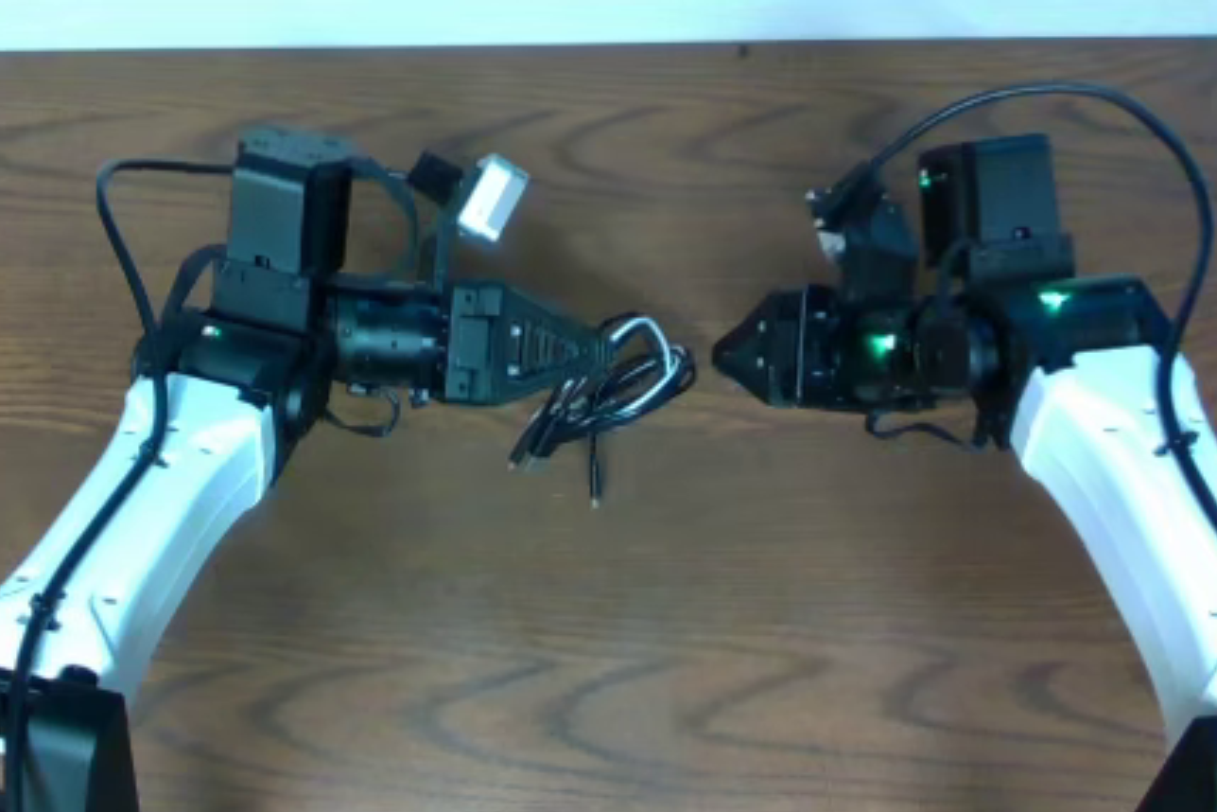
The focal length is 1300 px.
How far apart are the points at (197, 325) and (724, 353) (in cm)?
34.5
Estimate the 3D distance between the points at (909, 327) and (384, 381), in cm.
27.9
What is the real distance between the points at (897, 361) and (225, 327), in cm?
34.9
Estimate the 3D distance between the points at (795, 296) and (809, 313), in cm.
1.3
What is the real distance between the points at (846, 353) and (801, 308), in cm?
3.5
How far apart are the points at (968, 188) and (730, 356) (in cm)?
19.6
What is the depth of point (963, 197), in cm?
63.3
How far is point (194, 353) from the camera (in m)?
0.593
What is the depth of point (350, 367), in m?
0.675
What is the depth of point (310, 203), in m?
0.618
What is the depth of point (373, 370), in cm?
67.8
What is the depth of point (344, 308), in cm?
66.6
